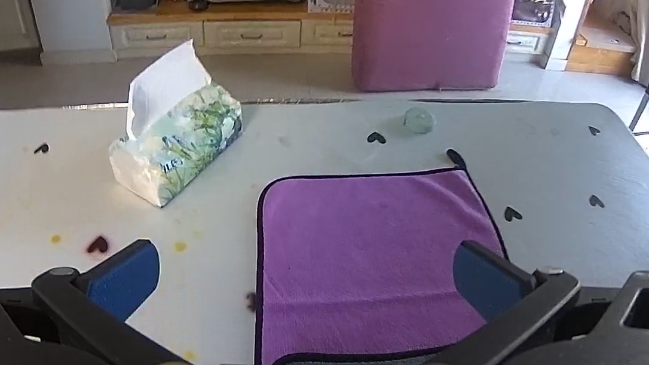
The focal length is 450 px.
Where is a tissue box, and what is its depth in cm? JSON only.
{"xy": [156, 163], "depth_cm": 49.6}
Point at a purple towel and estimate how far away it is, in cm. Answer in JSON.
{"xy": [355, 255], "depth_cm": 48.5}
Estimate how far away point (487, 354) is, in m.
0.065
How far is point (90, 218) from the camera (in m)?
0.505
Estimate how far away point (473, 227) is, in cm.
52.0
